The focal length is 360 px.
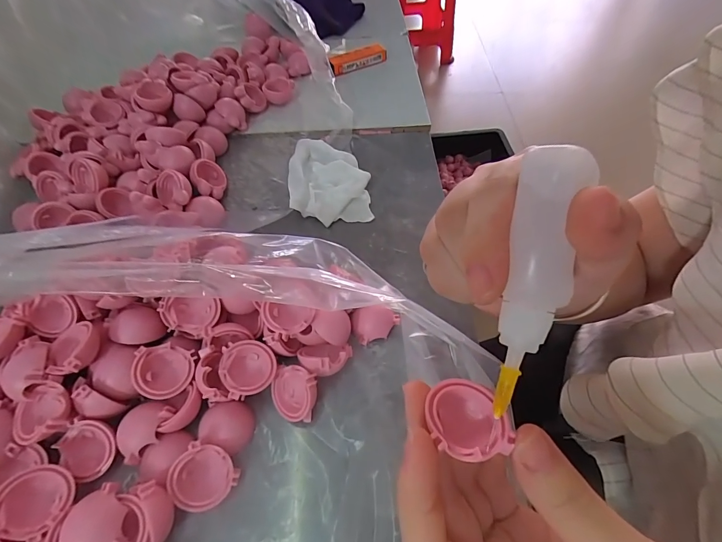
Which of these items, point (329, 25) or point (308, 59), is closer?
point (308, 59)

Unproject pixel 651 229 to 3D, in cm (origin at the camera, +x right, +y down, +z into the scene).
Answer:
(22.5, -3.2, 28.0)

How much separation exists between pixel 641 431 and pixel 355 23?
52.5 centimetres

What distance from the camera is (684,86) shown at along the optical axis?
0.772 feet

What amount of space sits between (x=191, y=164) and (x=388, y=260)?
176 mm

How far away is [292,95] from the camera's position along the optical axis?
14.35 inches

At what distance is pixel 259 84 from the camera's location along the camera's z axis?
1.199 feet

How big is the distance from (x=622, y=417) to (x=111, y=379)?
284 millimetres

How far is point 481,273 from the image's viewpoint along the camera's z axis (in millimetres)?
115

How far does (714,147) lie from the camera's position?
0.739 feet

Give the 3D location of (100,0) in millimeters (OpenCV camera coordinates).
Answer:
(-298, -310, 414)

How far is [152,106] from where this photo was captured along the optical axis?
1.013 feet

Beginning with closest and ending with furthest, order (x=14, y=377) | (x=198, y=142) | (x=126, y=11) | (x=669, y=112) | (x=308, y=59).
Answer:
(x=14, y=377)
(x=669, y=112)
(x=198, y=142)
(x=308, y=59)
(x=126, y=11)

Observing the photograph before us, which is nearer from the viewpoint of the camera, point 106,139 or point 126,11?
point 106,139

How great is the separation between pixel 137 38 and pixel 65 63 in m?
0.120

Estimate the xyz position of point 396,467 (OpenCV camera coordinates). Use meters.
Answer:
(0.018, 0.103, 0.189)

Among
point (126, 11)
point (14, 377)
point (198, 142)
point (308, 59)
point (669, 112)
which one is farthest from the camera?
point (126, 11)

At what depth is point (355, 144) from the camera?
33.5cm

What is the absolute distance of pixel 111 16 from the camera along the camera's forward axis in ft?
1.400

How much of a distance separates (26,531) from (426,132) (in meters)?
0.380

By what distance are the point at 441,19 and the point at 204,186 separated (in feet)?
7.414

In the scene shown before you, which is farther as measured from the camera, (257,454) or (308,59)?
(308,59)

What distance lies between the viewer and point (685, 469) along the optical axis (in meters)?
0.227
